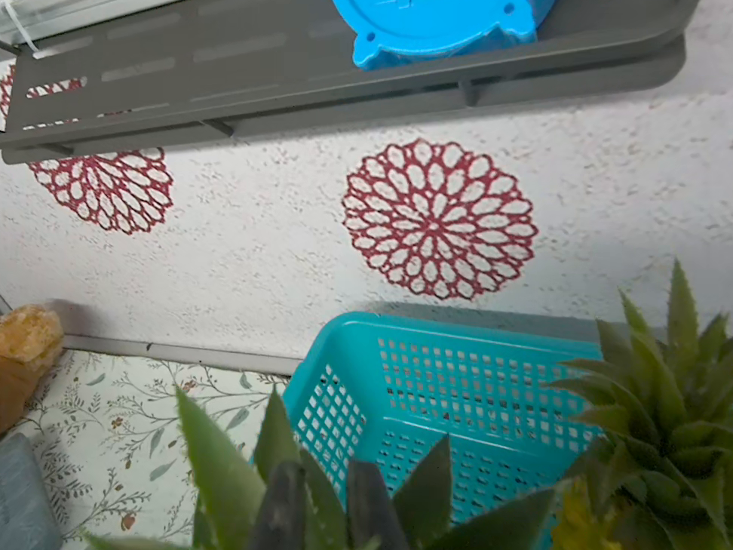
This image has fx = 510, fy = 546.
The distance from the camera to the point at (8, 304) is 80.5 cm.
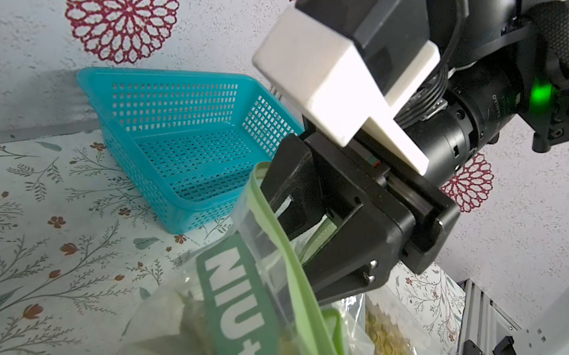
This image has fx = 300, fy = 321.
The distance from the camera to the point at (105, 202) is 44.5 cm.
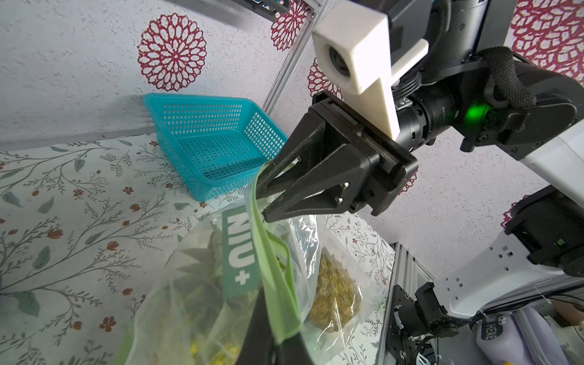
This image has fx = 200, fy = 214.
The distance from the camera to the point at (55, 301) is 25.7 cm.
